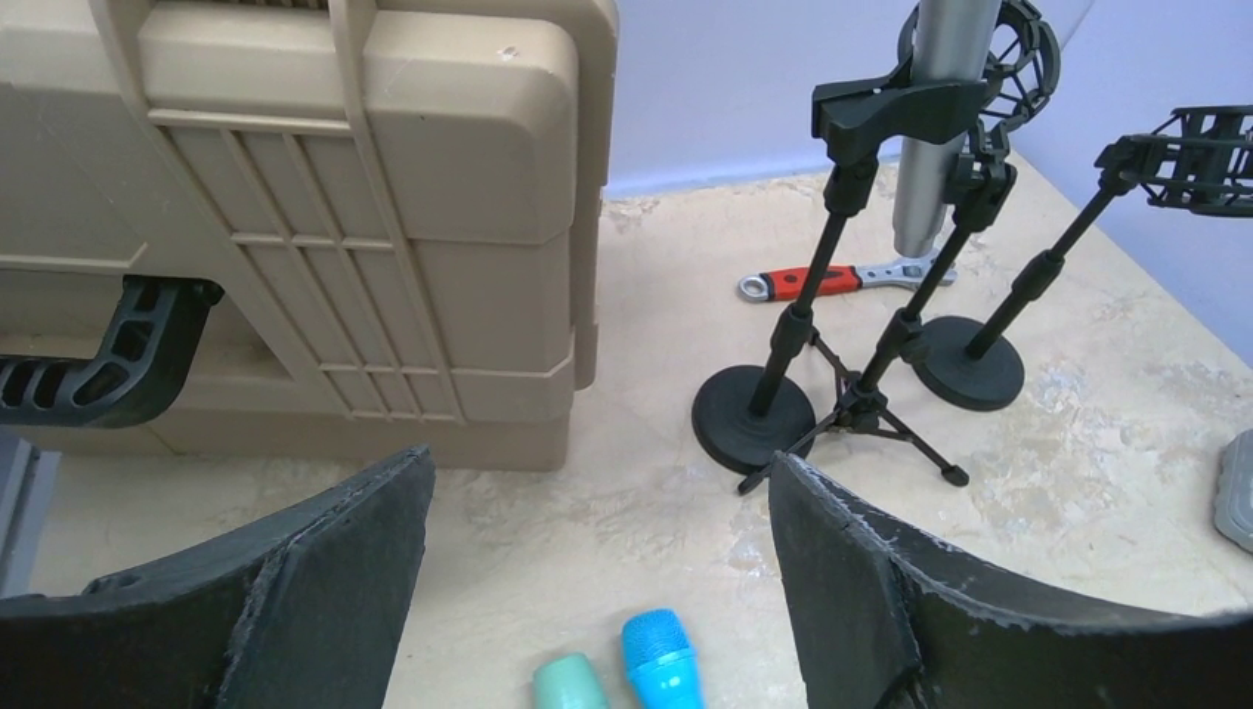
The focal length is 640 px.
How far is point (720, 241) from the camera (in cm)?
71.0
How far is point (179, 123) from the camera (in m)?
0.16
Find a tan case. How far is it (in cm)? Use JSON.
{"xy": [337, 155], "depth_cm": 17.5}
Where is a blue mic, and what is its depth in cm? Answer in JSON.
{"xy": [659, 653], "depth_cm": 39.9}
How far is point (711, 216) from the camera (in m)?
0.73
